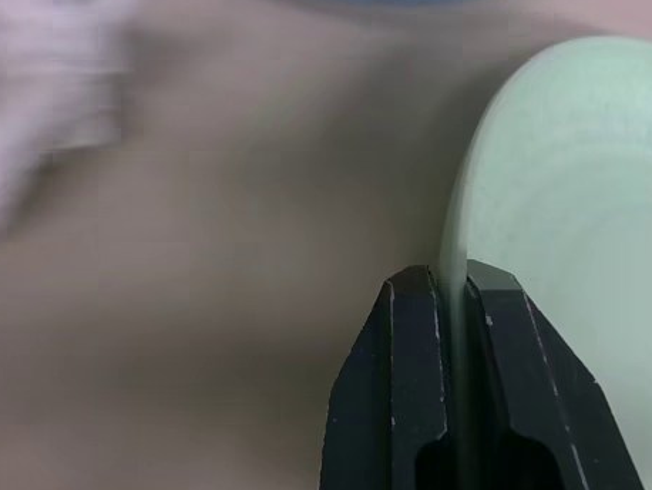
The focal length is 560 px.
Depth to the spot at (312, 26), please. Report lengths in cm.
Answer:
13.2 cm
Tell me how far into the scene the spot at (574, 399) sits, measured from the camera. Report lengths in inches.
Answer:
2.7 in
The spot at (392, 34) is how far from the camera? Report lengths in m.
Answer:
0.141 m
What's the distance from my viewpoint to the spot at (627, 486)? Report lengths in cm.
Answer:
6.0 cm
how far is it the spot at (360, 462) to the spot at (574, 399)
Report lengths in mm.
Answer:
28 mm
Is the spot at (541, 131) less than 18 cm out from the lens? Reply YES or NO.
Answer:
YES
